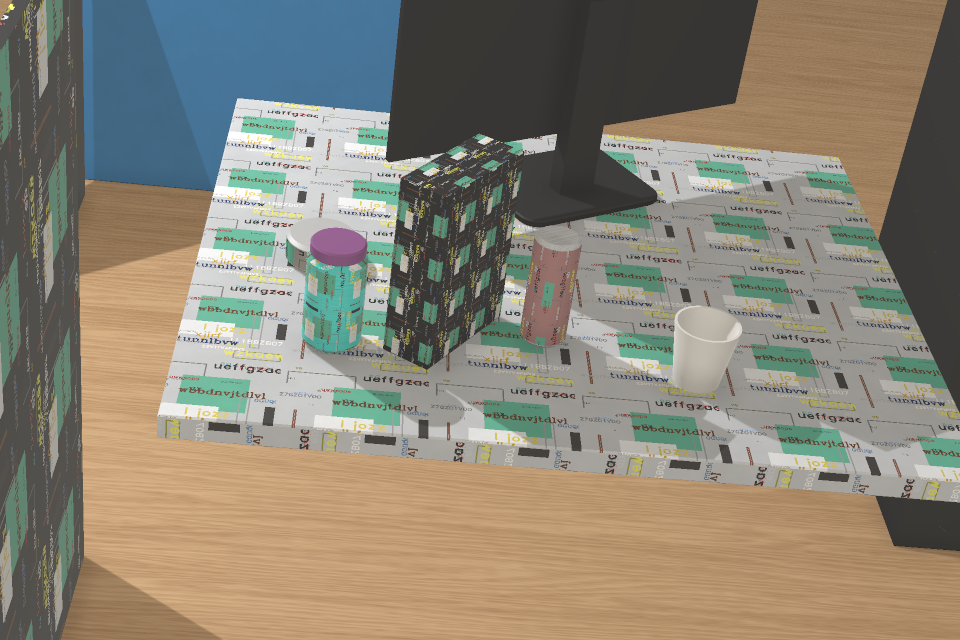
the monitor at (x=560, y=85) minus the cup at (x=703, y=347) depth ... 0.32 m
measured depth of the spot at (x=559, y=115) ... 2.08 m
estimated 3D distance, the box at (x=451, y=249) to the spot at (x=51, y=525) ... 1.00 m
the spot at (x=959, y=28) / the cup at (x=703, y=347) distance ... 1.45 m
